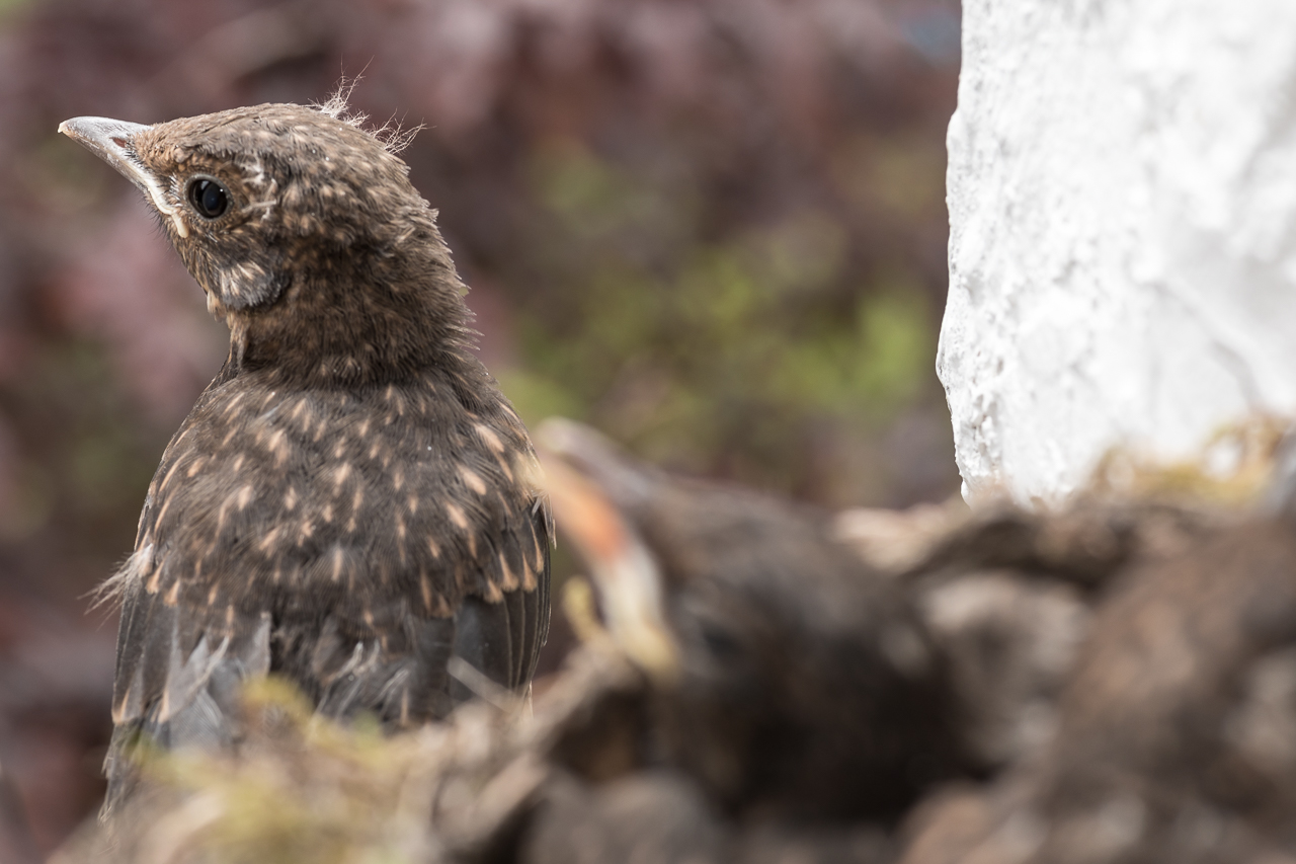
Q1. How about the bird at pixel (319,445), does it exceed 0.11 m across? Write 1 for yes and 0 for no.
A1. 0

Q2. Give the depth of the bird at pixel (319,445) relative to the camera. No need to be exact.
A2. 12 in

